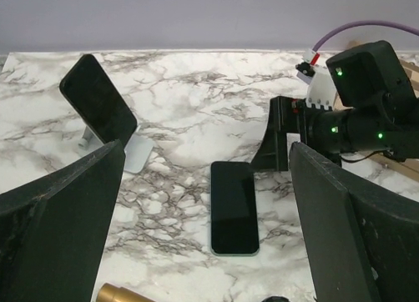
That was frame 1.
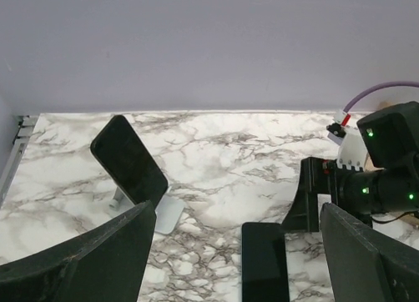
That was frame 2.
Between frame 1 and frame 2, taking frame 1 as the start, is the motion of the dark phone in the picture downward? yes
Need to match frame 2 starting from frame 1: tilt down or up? up
